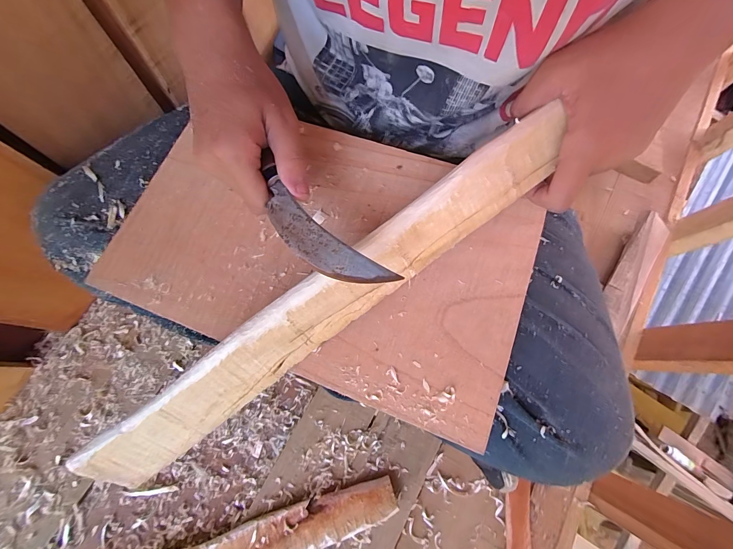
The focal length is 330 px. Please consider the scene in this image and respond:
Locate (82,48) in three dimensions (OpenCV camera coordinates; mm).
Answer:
(-276, -220, 321)

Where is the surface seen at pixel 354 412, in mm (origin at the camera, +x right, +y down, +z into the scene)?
(-16, 185, 443)

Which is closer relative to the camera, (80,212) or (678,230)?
(80,212)

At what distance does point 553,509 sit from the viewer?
418 mm

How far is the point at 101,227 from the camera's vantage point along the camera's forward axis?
29.9cm

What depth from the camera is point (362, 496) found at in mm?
399

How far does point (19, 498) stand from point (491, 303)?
0.584 meters

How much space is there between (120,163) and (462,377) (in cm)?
35.9

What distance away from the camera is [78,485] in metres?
0.402

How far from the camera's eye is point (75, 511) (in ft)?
1.298

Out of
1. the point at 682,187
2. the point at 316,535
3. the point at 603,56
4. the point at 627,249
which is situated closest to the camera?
the point at 603,56

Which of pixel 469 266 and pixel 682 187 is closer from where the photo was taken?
pixel 469 266

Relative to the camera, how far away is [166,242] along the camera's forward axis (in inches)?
10.88

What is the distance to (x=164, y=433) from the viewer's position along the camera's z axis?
0.220 metres

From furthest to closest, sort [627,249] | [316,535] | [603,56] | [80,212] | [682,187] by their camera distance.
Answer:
[682,187]
[627,249]
[316,535]
[80,212]
[603,56]

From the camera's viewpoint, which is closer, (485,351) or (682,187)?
(485,351)

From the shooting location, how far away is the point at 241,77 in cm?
21.2

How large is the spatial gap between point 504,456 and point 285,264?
22.0cm

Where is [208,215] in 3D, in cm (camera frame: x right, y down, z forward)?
(-13.5, -5.0, 28.2)

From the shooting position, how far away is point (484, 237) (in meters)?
0.260

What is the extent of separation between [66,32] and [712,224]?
2.601 feet

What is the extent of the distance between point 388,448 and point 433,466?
61 mm

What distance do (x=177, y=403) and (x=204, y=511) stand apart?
288mm
